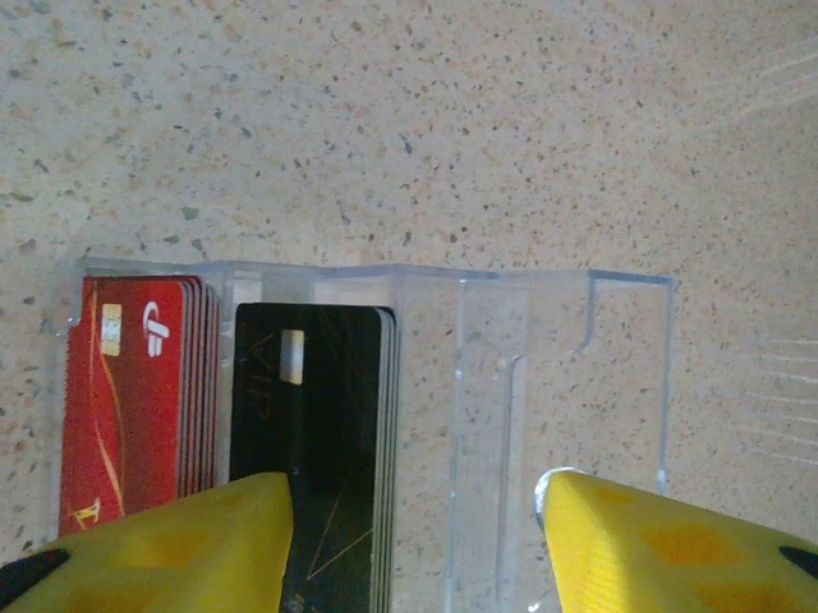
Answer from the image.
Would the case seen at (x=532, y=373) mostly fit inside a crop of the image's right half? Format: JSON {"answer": "yes"}
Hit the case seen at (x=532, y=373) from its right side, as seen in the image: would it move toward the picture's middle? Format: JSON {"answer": "yes"}
